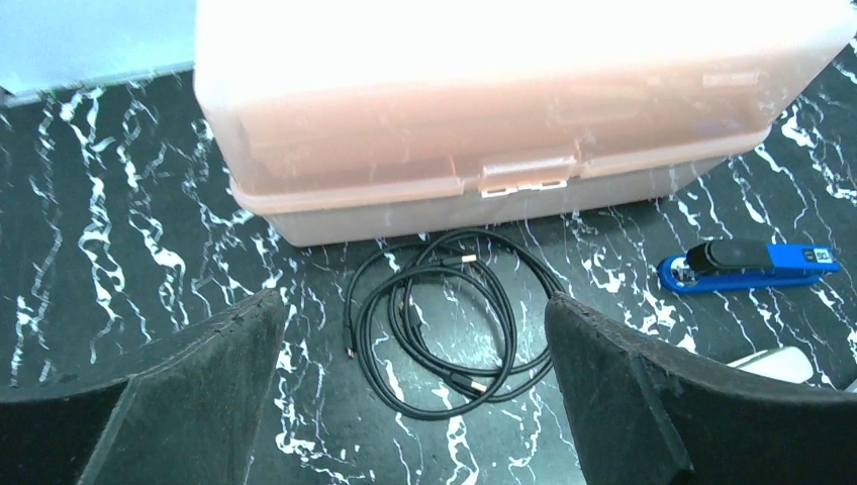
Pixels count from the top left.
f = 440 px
Q: Operator question: is the blue stapler at (724, 265) on the right of the gripper? Return a boolean.
A: true
Q: How far must the jaws travel forward to reach the level of the blue stapler at (724, 265)? No need to be exact.
A: 5in
